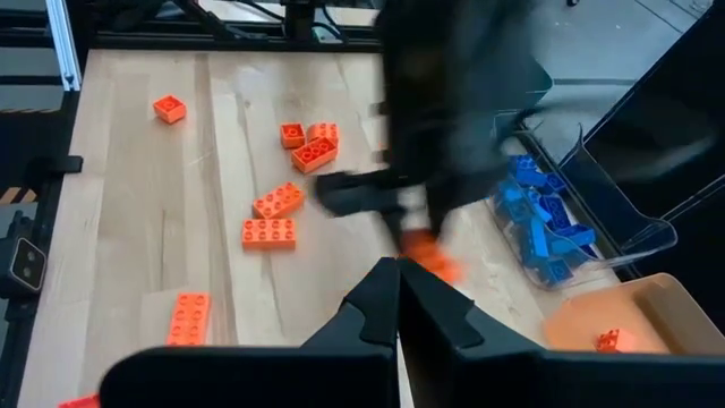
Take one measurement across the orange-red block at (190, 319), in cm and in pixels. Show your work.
Actual size ≈ 3.4 cm
Opposite edges: (172, 317), (207, 321)
Size in pixels = √((207 - 172)² + (321 - 317)²) = 35 px
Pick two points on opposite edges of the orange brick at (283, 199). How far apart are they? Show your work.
Actual size ≈ 6.7 cm
Opposite edges: (256, 216), (301, 190)
Size in pixels = √((301 - 256)² + (216 - 190)²) = 52 px
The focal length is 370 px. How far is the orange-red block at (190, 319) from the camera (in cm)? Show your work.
Distance = focal length × actual size / size in pixels = 370 × 3.4 / 35 = 35.9 cm
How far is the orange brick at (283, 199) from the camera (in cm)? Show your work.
Distance = focal length × actual size / size in pixels = 370 × 6.7 / 52 = 47.7 cm
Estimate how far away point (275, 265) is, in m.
0.445
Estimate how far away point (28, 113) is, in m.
0.503
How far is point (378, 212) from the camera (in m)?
0.290
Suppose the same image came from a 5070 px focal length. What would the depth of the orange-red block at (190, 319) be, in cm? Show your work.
Distance = focal length × actual size / size in pixels = 5070 × 3.4 / 35 = 492.5 cm
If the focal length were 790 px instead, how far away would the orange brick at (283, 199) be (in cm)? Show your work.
Distance = focal length × actual size / size in pixels = 790 × 6.7 / 52 = 101.8 cm
